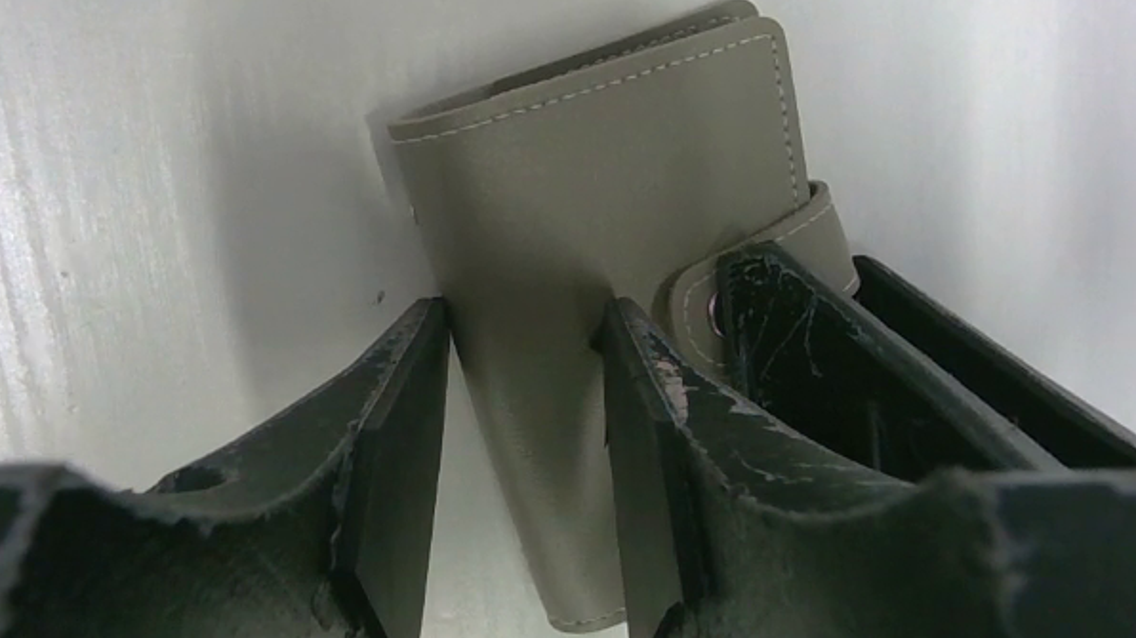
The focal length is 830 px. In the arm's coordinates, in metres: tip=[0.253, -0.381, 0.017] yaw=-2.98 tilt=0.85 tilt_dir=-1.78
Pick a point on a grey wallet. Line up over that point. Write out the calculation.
Grey wallet: at (597, 172)
Going straight down, the gripper lands at: (524, 316)
Error right in the image ≈ 0.012 m
Error up in the image ≈ 0.026 m
Image right, in the arm's axes = (cos(yaw), sin(yaw)) = (cos(-2.98), sin(-2.98)) = (-0.987, -0.161)
Image up, in the arm's axes = (-sin(yaw), cos(yaw)) = (0.161, -0.987)
Move = error right × image right + error up × image up = 0.012 × (-0.987, -0.161) + 0.026 × (0.161, -0.987) = (-0.008, -0.028) m
Target = tip + move = (0.253, -0.381) + (-0.008, -0.028) = (0.245, -0.409) m
Distance to move = √((-0.008)² + (-0.028)²) = 0.029 m
Lined up already (within 0.02 m)? 0.029 ≥ 0.02, so no
